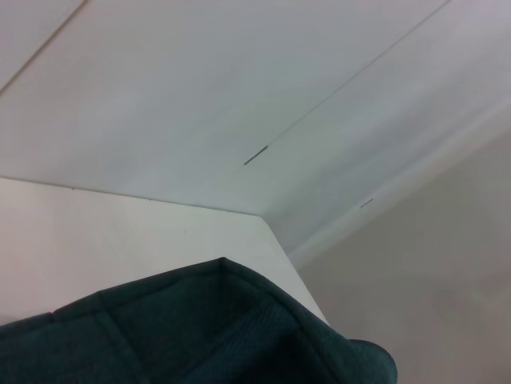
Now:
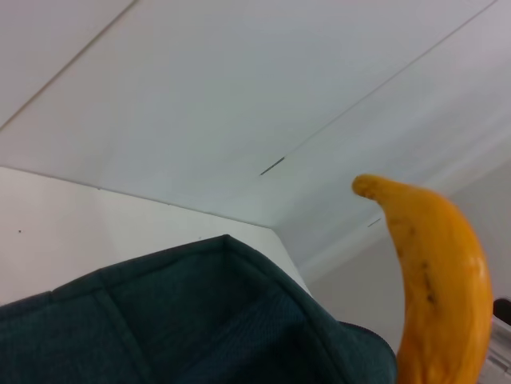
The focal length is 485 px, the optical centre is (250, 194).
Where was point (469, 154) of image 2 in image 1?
[460, 131]
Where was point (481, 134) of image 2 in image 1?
[472, 110]
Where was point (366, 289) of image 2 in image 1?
[359, 269]
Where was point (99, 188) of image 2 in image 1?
[72, 188]
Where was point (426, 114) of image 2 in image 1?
[414, 94]
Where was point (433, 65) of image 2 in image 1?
[419, 44]
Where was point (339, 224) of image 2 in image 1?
[330, 207]
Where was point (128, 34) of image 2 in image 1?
[83, 28]
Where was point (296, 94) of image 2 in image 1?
[275, 81]
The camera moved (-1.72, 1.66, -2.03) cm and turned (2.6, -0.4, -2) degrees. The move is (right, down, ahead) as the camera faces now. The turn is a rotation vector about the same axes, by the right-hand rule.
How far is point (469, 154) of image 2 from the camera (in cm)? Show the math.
Same point in image 1: (460, 131)
Lens distortion: small
With the camera's turn undone = (460, 131) rotated by (-2.6, 0.4, 2) degrees = (465, 161)
Disparity in y = 161 - 154 = 7 px, too small to triangulate
Depth: about 108.9 cm
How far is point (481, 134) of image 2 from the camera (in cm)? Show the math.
Same point in image 1: (472, 110)
Lens distortion: small
With the camera's turn undone = (472, 110) rotated by (-2.6, 0.4, 2) degrees = (477, 140)
Disparity in y = 140 - 134 = 6 px, too small to triangulate
Depth: about 99.0 cm
